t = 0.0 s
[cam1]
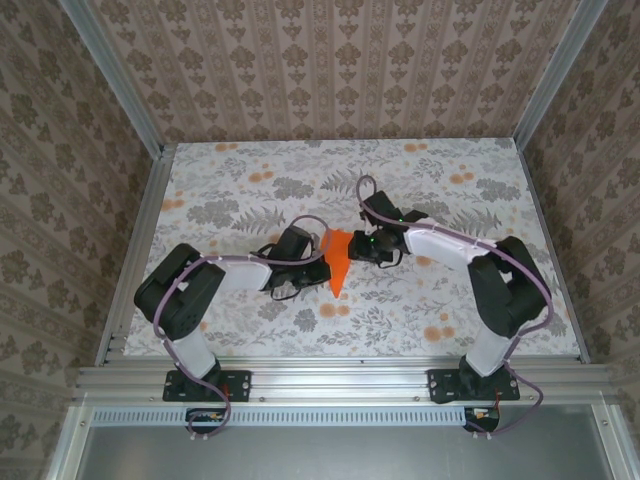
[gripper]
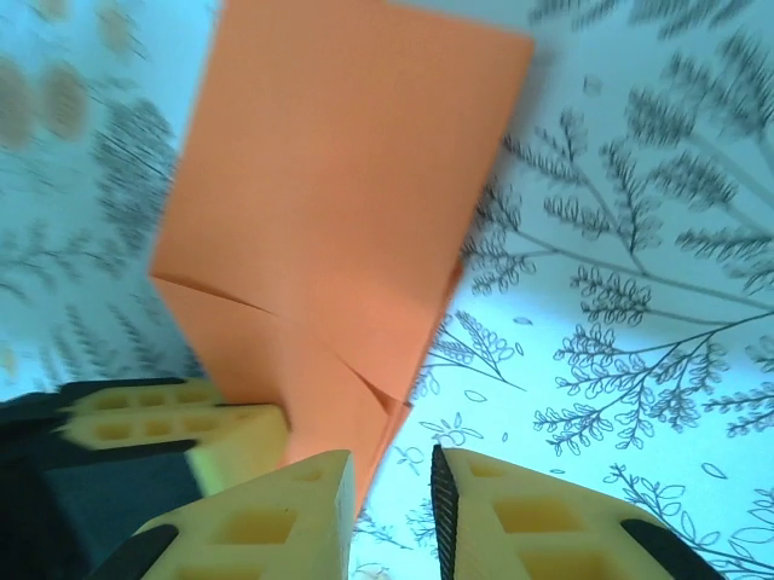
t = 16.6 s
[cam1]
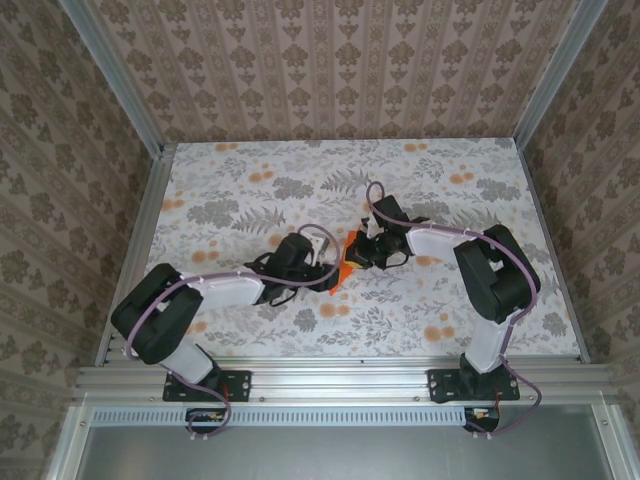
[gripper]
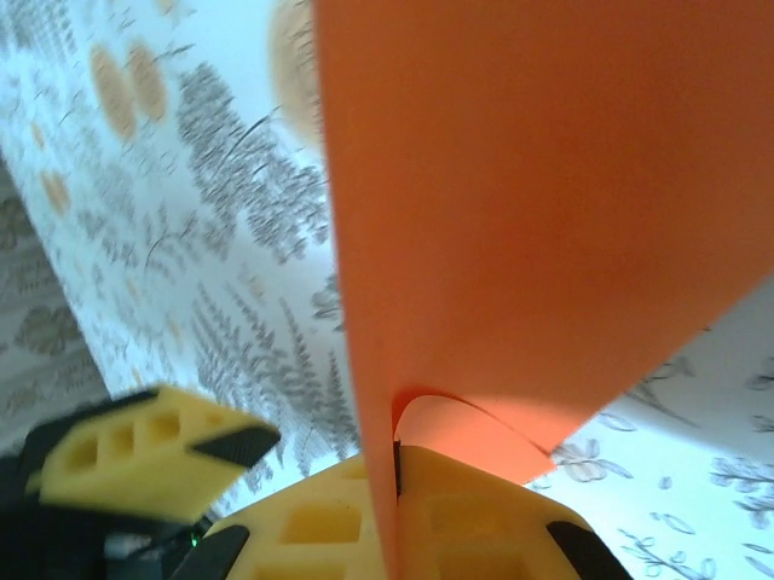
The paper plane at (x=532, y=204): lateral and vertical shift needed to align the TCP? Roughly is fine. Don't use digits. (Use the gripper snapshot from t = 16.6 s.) Right by twenty-five millimetres, then up by forty-nine millimetres.
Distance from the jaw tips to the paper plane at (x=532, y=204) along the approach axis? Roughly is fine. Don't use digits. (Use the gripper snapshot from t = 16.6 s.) Sixteen millimetres.
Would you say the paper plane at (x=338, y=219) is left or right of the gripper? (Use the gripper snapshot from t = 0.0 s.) Left.
